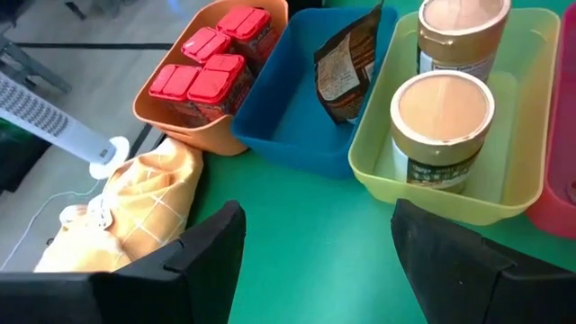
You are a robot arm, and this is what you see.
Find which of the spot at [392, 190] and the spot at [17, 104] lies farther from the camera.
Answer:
spot at [17, 104]
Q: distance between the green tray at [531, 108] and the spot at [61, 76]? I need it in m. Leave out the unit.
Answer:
3.236
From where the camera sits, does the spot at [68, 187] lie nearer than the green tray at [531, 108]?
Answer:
no
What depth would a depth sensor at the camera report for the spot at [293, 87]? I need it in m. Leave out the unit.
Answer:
0.371
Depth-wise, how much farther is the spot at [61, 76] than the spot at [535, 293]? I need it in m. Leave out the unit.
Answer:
2.456
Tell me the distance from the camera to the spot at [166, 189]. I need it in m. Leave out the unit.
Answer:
0.310
